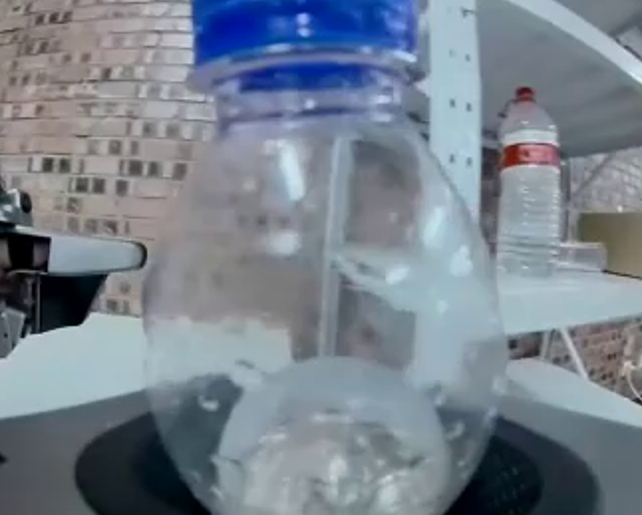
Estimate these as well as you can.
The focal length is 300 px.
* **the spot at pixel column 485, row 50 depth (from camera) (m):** 0.43
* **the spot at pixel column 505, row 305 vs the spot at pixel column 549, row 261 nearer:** spot at pixel column 505, row 305
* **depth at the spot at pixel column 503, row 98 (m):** 0.61
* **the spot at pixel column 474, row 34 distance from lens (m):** 0.27
